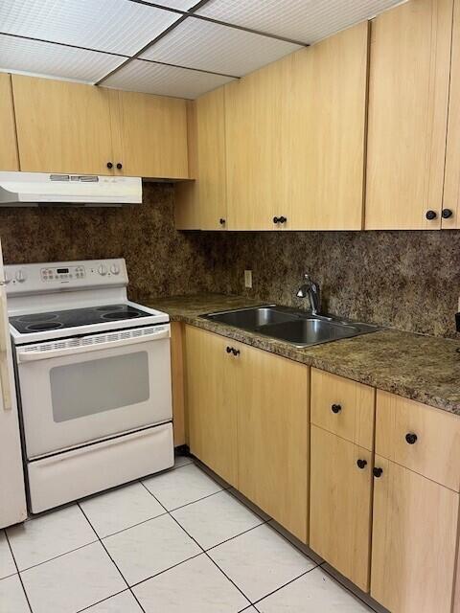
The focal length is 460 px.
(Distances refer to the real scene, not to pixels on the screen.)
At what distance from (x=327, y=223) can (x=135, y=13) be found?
3.44ft

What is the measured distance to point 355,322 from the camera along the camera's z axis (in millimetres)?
2191

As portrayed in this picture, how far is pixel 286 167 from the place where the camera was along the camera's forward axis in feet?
6.80

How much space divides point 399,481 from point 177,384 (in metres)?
1.43

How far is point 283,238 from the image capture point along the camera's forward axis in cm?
260

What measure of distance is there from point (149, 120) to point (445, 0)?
5.39 ft

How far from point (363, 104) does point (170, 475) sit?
203 cm

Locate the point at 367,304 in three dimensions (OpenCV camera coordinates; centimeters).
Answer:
(65, -1, 215)

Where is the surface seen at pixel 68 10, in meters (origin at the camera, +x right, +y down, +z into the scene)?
(-0.55, -1.01, 1.56)

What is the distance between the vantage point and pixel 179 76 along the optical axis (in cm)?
229

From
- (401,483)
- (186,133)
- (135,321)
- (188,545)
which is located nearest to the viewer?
(401,483)

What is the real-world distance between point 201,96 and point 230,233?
844 millimetres

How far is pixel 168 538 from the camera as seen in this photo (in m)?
1.98

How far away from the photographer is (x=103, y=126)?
8.04ft

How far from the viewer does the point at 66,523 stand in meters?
2.10

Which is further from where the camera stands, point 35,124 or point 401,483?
point 35,124

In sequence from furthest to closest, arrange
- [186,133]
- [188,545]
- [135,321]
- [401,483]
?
[186,133]
[135,321]
[188,545]
[401,483]

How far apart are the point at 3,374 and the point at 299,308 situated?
4.92 feet

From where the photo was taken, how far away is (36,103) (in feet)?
7.38

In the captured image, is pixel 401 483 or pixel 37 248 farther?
pixel 37 248

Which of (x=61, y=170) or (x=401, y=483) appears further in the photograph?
(x=61, y=170)

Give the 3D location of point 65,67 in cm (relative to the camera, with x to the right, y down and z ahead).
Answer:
(-77, -112, 214)

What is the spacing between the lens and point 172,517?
6.98 ft
